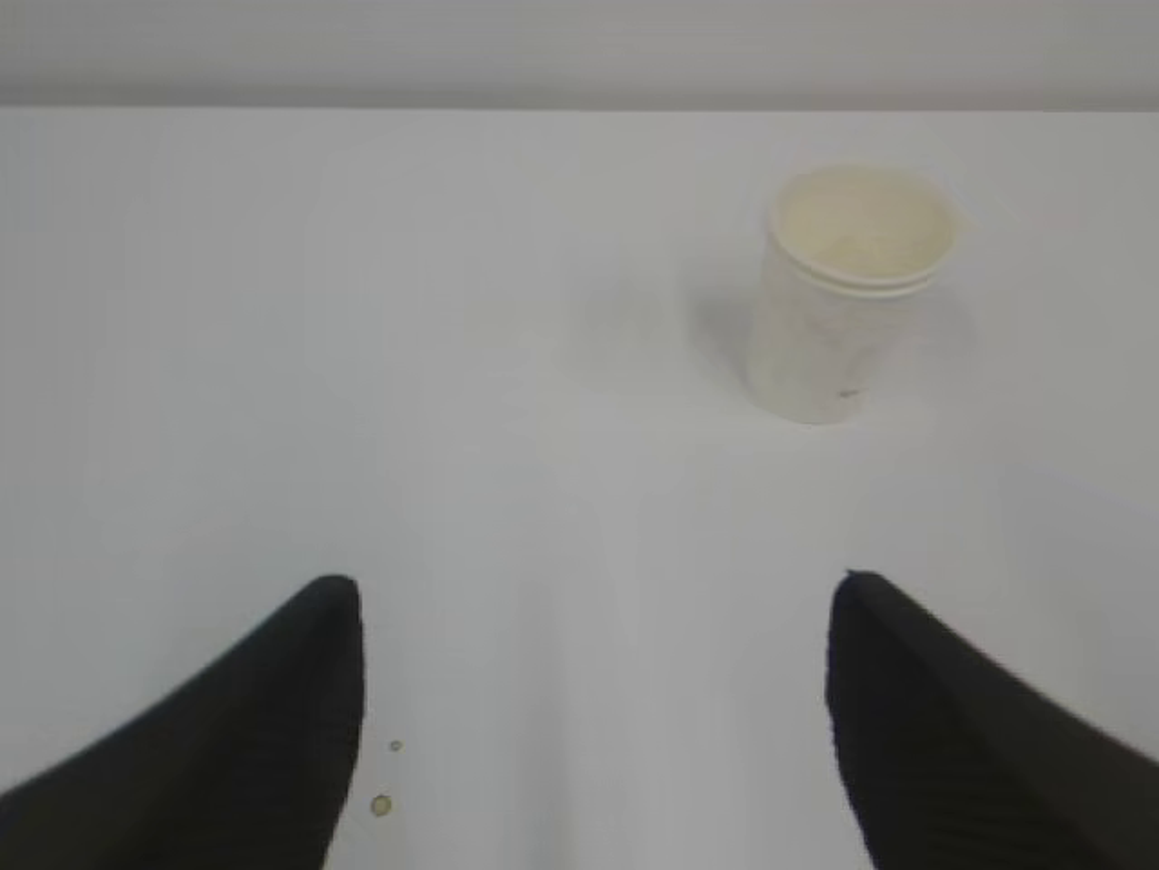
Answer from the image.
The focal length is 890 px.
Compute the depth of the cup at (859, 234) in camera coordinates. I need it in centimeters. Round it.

37 cm

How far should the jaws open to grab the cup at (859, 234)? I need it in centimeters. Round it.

6 cm

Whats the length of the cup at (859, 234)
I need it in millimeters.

108 mm

